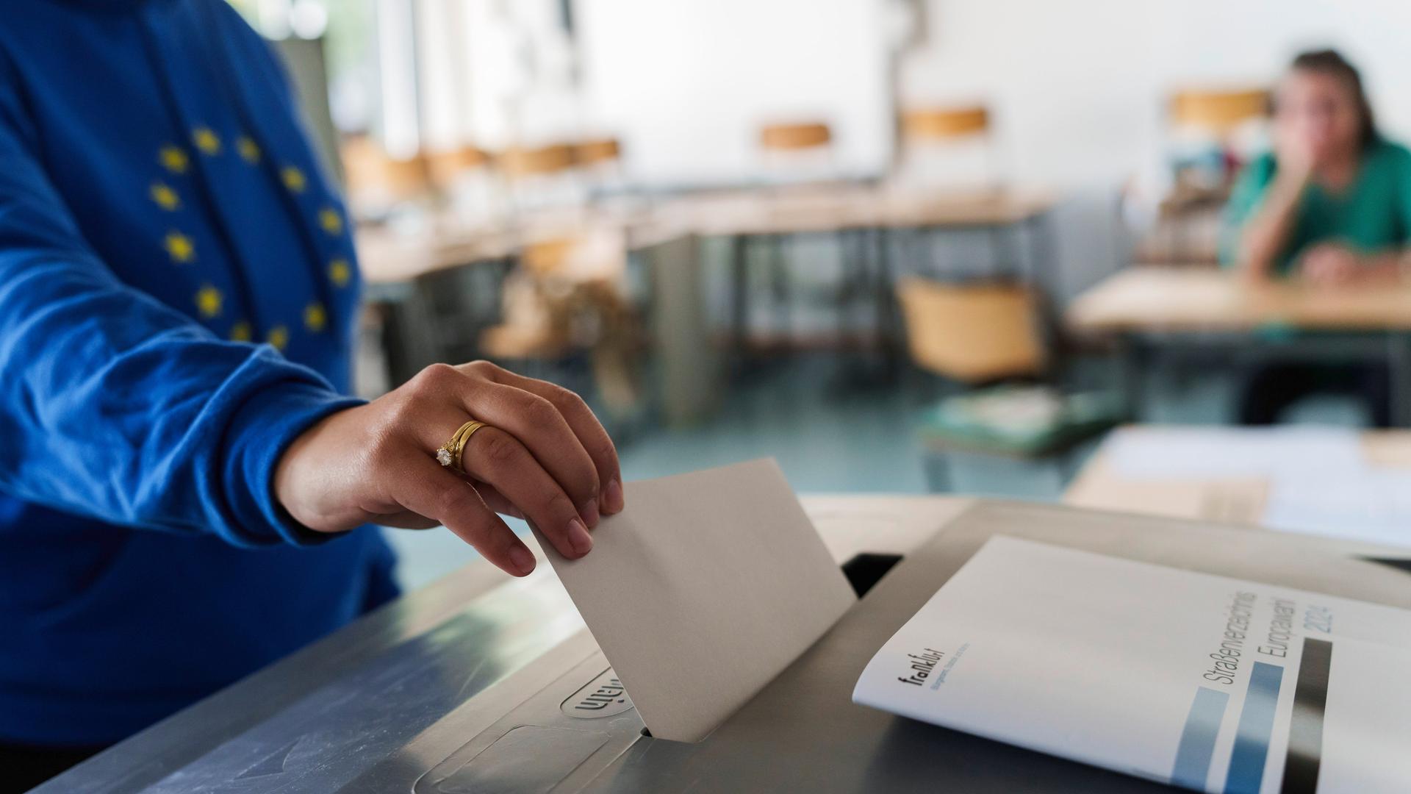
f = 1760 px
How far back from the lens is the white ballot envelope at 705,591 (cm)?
Around 80.6 centimetres.

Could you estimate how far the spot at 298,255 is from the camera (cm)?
Around 116.6 centimetres.

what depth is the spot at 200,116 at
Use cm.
Around 112.8 centimetres.

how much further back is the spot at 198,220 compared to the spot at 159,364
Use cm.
Around 25.5 centimetres.

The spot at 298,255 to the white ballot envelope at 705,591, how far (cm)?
Around 48.6 centimetres.

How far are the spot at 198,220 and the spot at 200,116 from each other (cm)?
Around 7.8 centimetres.

